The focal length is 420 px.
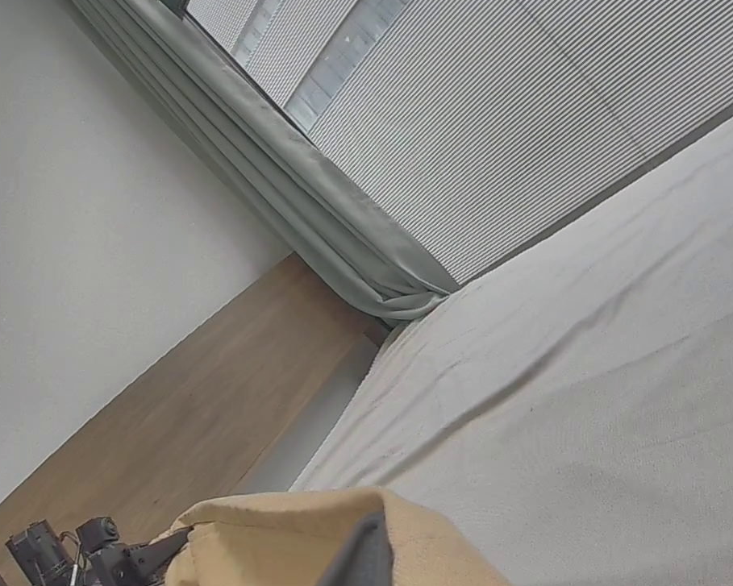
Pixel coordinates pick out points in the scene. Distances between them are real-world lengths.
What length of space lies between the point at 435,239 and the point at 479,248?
0.158 m

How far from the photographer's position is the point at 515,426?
21.68 inches

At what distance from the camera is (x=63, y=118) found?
4.240 feet

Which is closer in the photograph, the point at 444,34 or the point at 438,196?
the point at 444,34

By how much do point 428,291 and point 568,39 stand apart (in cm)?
90.0

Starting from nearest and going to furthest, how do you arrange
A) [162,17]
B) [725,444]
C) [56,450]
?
[725,444]
[56,450]
[162,17]

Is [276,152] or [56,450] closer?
[56,450]

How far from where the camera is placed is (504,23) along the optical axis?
990 mm

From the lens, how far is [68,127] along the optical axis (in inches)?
50.77

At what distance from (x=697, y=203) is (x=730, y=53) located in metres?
0.594

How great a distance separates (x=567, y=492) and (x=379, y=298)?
1.071m

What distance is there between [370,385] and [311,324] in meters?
0.322

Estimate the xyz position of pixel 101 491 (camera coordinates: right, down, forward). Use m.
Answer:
(-0.635, 0.464, 0.848)

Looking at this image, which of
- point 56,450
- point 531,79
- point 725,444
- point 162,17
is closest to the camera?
point 725,444

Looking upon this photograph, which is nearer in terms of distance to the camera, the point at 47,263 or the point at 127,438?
the point at 127,438

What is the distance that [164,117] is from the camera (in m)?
1.536

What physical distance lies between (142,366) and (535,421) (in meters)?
1.024

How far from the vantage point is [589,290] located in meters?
0.686

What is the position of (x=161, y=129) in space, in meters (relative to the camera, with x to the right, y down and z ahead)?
(-0.825, -0.647, 1.526)

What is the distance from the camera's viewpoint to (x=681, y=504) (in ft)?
0.878

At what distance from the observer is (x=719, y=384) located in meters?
0.322

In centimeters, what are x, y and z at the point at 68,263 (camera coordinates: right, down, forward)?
(-89.0, -8.5, 110.3)

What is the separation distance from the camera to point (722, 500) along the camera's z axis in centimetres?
23.8
